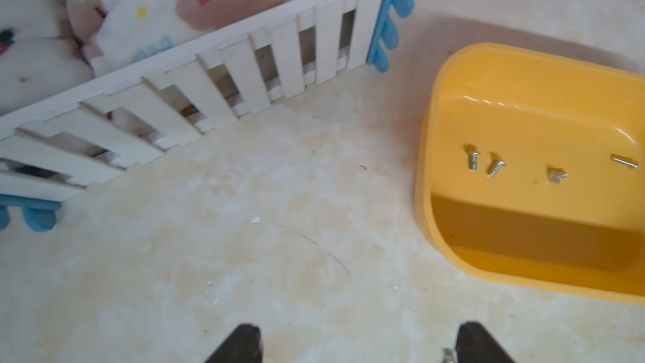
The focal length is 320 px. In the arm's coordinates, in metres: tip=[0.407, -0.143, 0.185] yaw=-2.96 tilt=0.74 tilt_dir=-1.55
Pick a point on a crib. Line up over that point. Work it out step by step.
Crib: at (1, 164)
Going straight down, the gripper lands at: (325, 284)
Gap right in the picture ≈ -0.191 m
Gap up in the picture ≈ 0.071 m
Picture right, in the arm's axes = (cos(yaw), sin(yaw)) = (cos(-2.96), sin(-2.96)) = (-0.984, -0.181)
Picture up, in the arm's axes = (-sin(yaw), cos(yaw)) = (0.181, -0.984)
Move = gap right × picture right + gap up × picture up = -0.191 × (-0.984, -0.181) + 0.071 × (0.181, -0.984) = (0.201, -0.035) m
Goal = tip + move = (0.407, -0.143) + (0.201, -0.035) = (0.608, -0.178) m
Distance to move = √(0.201² + (-0.035)²) = 0.204 m
Lined up to begin with (within 0.02 m)? 0.204 ≥ 0.02, so no
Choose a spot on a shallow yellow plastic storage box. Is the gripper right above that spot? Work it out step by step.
Shallow yellow plastic storage box: at (623, 232)
Going straight down, the gripper lands at: (325, 284)
Gap right in the picture ≈ 0.272 m
Gap up in the picture ≈ 0.037 m
Picture right, in the arm's axes = (cos(yaw), sin(yaw)) = (cos(-2.96), sin(-2.96)) = (-0.984, -0.181)
Picture up, in the arm's axes = (-sin(yaw), cos(yaw)) = (0.181, -0.984)
Move = gap right × picture right + gap up × picture up = 0.272 × (-0.984, -0.181) + 0.037 × (0.181, -0.984) = (-0.261, -0.086) m
Goal = tip + move = (0.407, -0.143) + (-0.261, -0.086) = (0.146, -0.229) m
Distance to move = √((-0.261)² + (-0.086)²) = 0.275 m
Lined up (within 0.02 m)? 0.275 ≥ 0.02, so no
